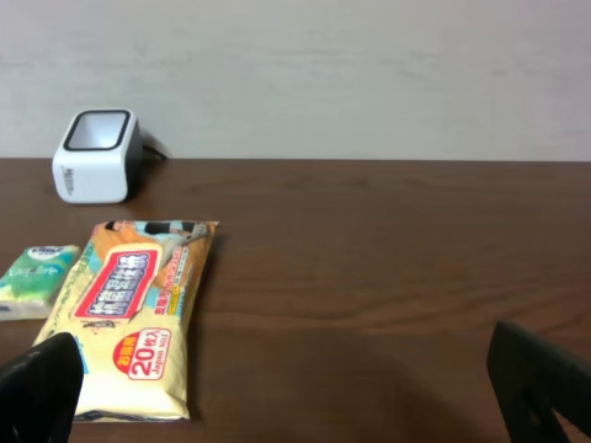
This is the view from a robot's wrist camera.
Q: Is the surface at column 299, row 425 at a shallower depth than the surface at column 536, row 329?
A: yes
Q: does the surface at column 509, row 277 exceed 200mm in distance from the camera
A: yes
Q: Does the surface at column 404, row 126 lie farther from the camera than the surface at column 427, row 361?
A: yes
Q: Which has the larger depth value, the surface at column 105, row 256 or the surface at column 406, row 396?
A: the surface at column 105, row 256
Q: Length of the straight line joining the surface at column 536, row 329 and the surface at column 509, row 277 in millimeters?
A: 64mm
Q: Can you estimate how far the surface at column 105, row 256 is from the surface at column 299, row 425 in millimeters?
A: 209mm
